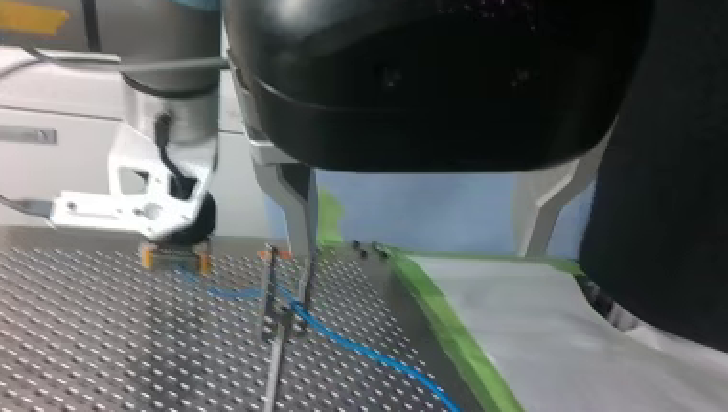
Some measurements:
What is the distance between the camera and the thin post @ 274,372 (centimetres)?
About 37.2 centimetres
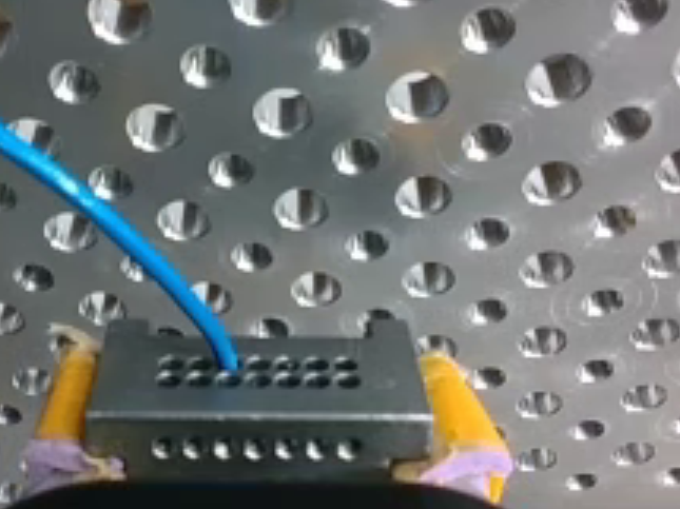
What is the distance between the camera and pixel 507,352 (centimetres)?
About 18.5 centimetres
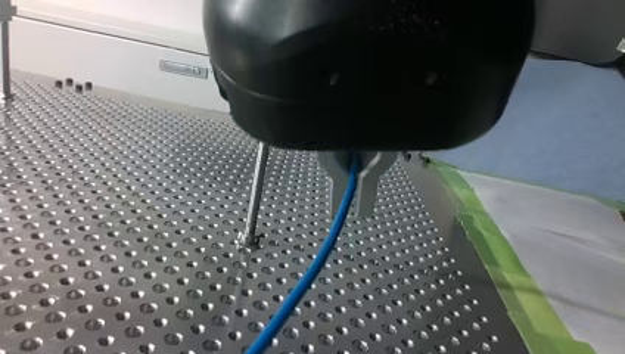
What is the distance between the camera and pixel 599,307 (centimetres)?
About 37.6 centimetres
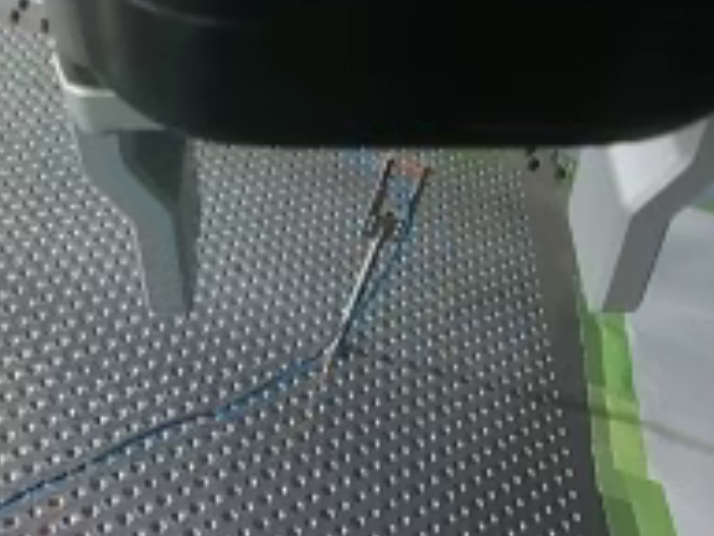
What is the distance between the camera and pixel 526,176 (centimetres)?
About 111.8 centimetres
